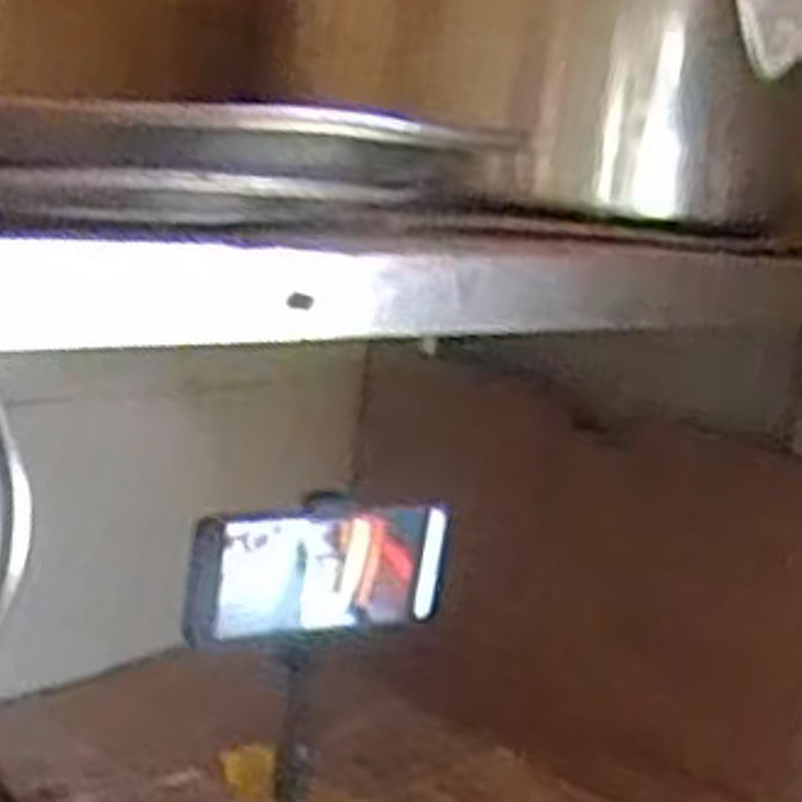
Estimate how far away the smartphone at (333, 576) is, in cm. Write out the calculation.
Edges: (186, 583), (445, 566)
Actual size parallel to the image plane ≈ 15.0 cm
Size in pixels = √((445 - 186)² + (583 - 566)²) = 260 px
Focal length ≈ 1410 px
Distance = focal length × actual size / size in pixels = 1410 × 15.0 / 260 = 81.3 cm
